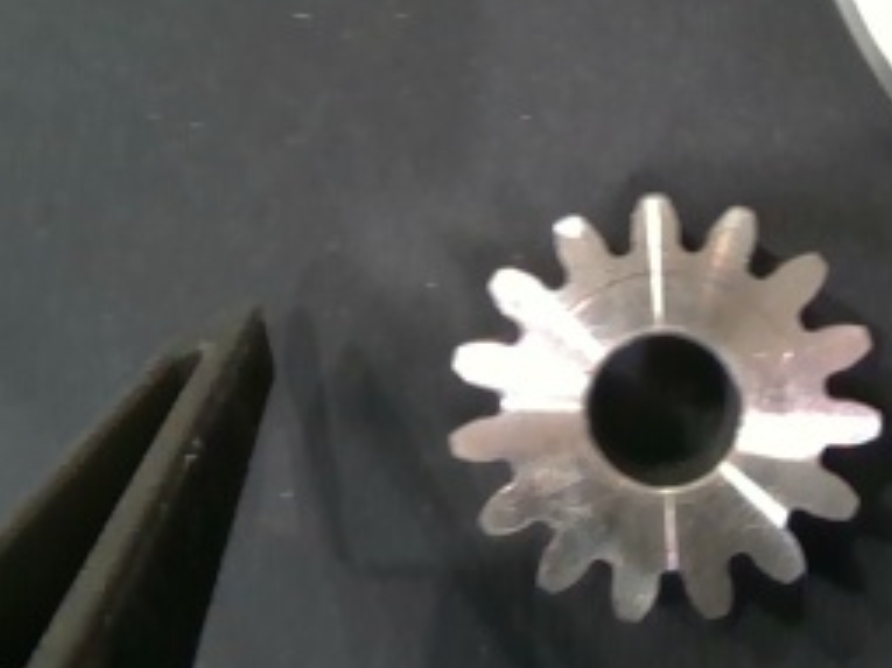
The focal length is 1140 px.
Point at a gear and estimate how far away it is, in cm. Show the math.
Location: (662, 428)
Edge pixels: (656, 197), (672, 571)
Apparent span = √((672 - 656)² + (571 - 197)²) = 374 px
Real span ≈ 3.9 cm
Depth = focal length × real span / apparent span = 1140 × 3.9 / 374 = 11.9 cm
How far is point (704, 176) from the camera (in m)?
0.133
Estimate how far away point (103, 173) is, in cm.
13.5
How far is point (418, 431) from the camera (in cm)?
13.7
